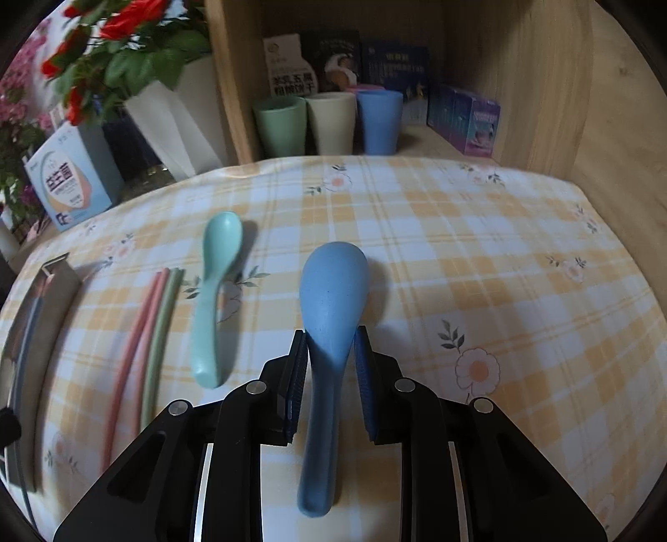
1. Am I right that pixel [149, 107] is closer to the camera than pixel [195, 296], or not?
No
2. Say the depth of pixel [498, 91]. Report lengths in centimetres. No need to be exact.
Around 29 cm
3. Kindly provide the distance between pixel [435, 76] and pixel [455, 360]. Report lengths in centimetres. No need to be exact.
Around 60 cm
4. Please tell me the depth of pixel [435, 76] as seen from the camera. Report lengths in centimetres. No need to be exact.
Around 41 cm
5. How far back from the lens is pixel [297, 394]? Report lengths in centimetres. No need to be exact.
Around 8 cm
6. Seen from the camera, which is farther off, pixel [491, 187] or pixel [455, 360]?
Pixel [491, 187]
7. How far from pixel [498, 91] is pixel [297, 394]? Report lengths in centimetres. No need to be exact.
Around 52 cm
